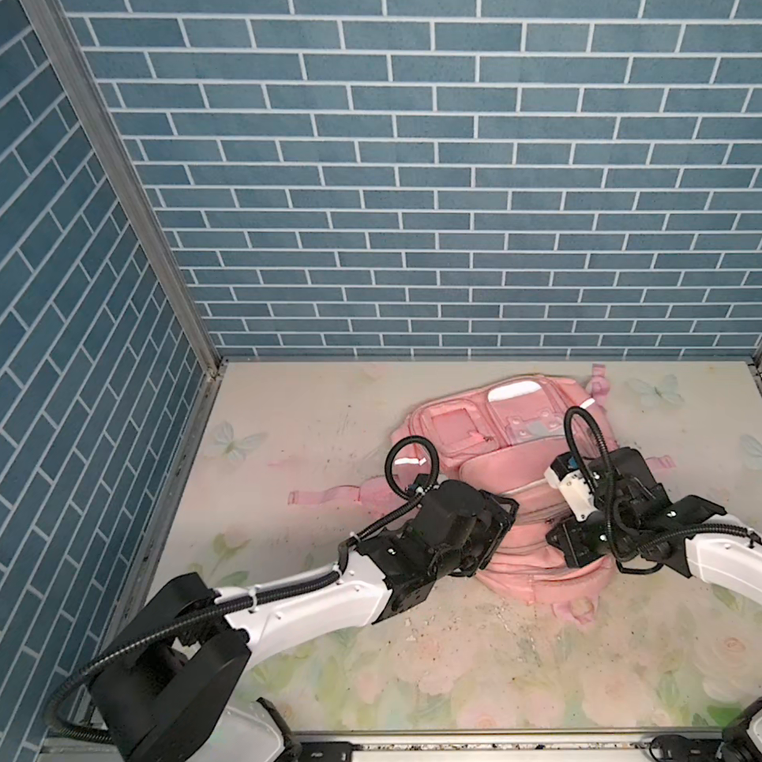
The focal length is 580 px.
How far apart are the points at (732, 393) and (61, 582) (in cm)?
120.8
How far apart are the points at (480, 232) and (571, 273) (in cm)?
19.5
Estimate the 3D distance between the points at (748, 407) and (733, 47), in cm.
64.6
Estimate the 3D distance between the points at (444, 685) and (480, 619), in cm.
11.0
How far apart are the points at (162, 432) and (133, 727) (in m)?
0.75
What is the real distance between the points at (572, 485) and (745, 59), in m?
0.65
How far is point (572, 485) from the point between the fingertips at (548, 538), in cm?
11.3
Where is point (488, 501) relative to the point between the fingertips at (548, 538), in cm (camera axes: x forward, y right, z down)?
-9.6, -9.3, -7.0
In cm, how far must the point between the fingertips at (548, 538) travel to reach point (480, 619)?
16.5
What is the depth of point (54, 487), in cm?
79.0
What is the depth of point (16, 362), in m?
0.72
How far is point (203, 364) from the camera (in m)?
1.25
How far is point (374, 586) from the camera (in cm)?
58.5
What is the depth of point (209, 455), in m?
1.08
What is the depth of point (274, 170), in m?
0.95
